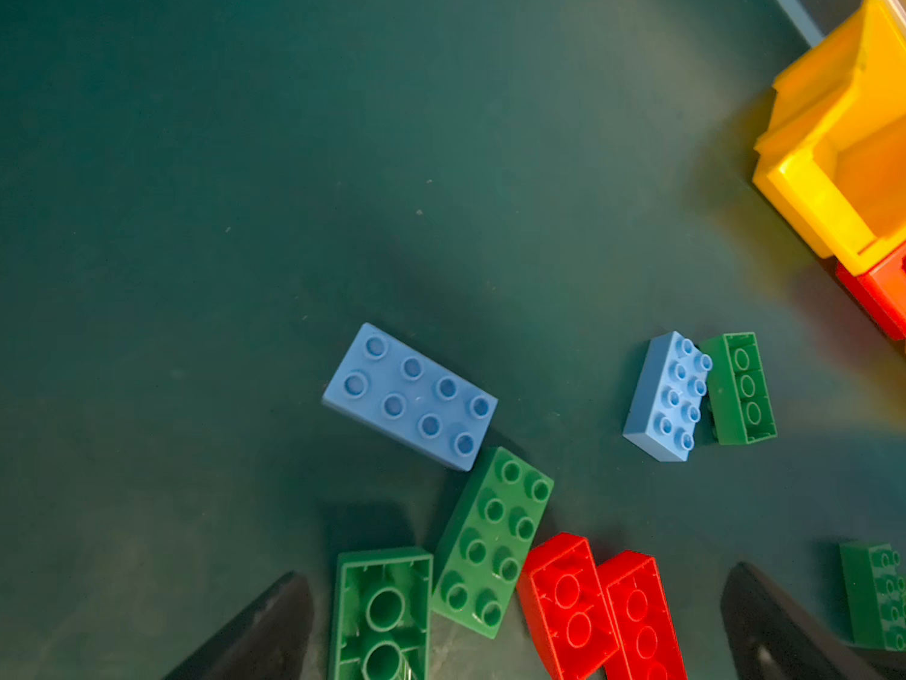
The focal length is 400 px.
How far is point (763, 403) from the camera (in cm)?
25.5
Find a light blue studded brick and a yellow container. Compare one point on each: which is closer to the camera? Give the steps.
Light blue studded brick: at (672, 383), depth ≈ 22.7 cm
Yellow container: at (849, 174), depth ≈ 37.3 cm
Depths: 22.7 < 37.3
Answer: light blue studded brick
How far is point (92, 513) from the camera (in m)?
0.129
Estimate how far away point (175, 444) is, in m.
0.142
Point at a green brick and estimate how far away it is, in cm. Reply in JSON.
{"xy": [491, 530], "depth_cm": 16.8}
